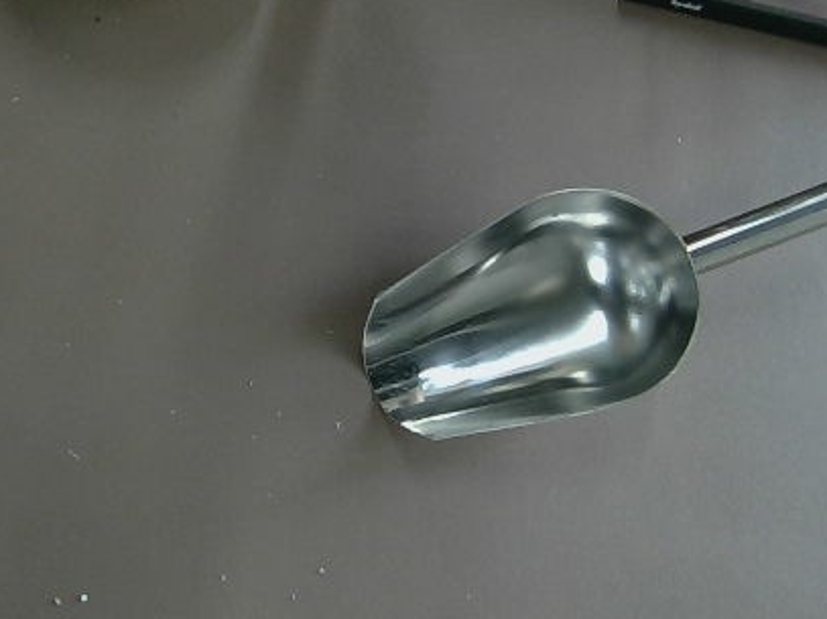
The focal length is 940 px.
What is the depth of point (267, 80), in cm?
47.4
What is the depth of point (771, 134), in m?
0.484
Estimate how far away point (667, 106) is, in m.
0.485
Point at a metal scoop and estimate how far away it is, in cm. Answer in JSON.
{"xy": [553, 313], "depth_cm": 42.3}
